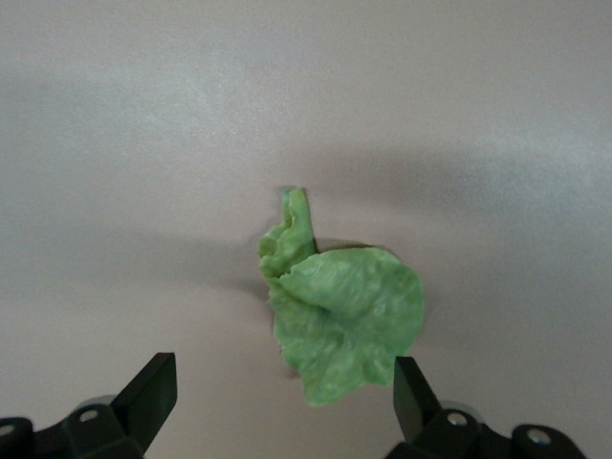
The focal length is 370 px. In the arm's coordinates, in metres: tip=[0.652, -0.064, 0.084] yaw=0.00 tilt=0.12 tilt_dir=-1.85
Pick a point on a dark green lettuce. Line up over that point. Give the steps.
Dark green lettuce: at (345, 320)
Going straight down, the gripper lands at: (295, 311)
Gap right in the image ≈ 0.031 m
Gap up in the image ≈ -0.008 m
Image right, in the arm's axes = (cos(yaw), sin(yaw)) = (cos(0.00), sin(0.00)) = (1.000, 0.000)
Image up, in the arm's axes = (-sin(yaw), cos(yaw)) = (0.000, 1.000)
Move = gap right * image right + gap up * image up = 0.031 * (1.000, 0.000) + (-0.008) * (0.000, 1.000) = (0.031, -0.008) m
New position = tip + move = (0.652, -0.064) + (0.031, -0.008) = (0.683, -0.072) m
Distance to move = sqrt(0.031^2 + (-0.008)^2) = 0.032 m
Lined up to begin with (within 0.02 m)? 0.032 >= 0.02, so no
